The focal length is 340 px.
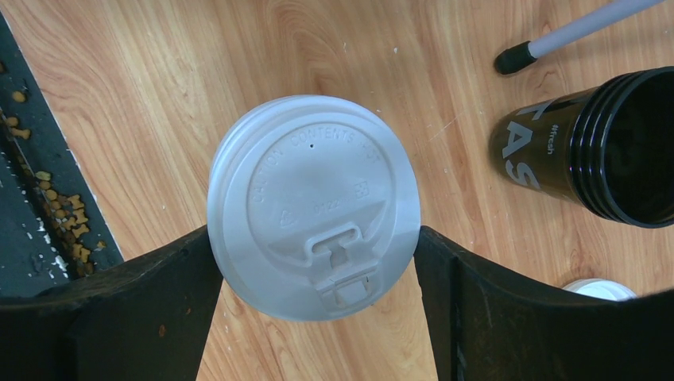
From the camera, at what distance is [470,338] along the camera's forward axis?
86mm

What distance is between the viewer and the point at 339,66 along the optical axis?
252 millimetres

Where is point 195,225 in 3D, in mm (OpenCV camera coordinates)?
(-99, 27, 243)

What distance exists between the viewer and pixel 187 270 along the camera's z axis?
10.9cm

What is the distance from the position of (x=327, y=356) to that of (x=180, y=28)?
0.27 m

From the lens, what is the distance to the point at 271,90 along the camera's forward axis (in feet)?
0.80

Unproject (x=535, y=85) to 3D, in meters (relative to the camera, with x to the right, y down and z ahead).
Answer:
(0.174, -0.089, 0.291)

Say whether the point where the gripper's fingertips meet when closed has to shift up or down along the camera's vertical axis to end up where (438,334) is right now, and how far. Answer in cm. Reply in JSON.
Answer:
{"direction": "down", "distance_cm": 3.1}

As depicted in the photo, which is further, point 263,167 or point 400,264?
point 400,264

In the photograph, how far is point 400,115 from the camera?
10.52 inches

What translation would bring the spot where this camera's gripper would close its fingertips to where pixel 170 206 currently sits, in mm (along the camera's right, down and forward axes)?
(-108, -5, 89)

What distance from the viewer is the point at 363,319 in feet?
0.93

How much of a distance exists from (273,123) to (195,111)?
144 mm

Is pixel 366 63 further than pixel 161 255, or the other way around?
pixel 366 63

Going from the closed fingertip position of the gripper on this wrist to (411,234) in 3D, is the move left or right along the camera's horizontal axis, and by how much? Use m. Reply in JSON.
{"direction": "right", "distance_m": 0.037}

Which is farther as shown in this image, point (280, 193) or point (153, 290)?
point (280, 193)

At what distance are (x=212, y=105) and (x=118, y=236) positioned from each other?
11.1 centimetres

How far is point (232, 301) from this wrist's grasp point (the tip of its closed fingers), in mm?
145

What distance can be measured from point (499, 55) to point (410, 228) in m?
0.21

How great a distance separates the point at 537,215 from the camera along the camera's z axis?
0.31 metres

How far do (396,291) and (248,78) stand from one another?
20.5 centimetres

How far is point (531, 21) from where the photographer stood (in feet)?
0.93

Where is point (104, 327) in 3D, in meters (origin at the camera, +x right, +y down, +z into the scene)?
(-0.048, 0.029, 0.071)

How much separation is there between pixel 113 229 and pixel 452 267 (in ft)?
0.75

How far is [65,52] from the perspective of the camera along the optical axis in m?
0.21

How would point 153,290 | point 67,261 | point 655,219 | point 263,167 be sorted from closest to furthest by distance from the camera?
point 153,290 → point 263,167 → point 655,219 → point 67,261

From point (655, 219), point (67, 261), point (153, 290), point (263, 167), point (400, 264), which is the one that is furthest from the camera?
point (67, 261)
